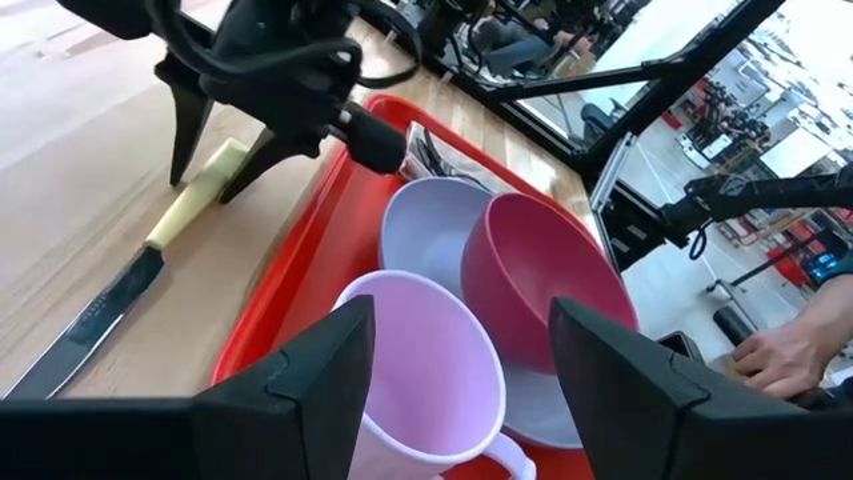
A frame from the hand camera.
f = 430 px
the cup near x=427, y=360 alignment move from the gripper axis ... Left: 1.2 cm, then down: 8.1 cm.
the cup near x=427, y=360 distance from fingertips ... 12.8 cm.
